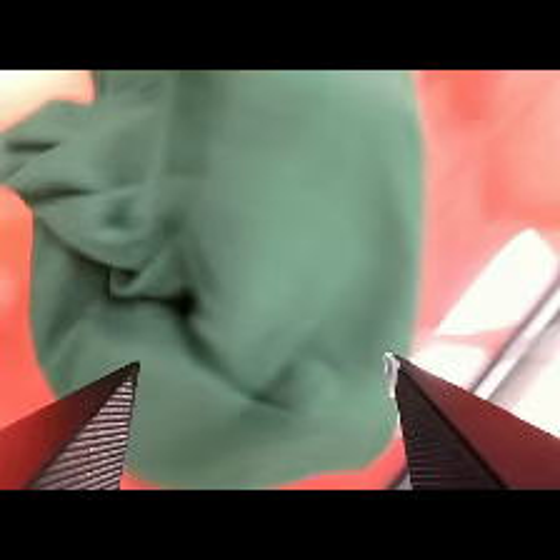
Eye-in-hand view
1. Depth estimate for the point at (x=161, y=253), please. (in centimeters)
31.7 centimeters
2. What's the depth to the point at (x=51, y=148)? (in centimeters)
28.5 centimeters
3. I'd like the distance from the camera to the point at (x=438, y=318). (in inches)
15.7 inches
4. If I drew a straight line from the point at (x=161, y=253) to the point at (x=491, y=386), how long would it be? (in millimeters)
258 millimeters
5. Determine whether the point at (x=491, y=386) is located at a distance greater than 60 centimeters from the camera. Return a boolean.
False
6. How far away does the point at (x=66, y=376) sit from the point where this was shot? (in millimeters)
318 millimeters
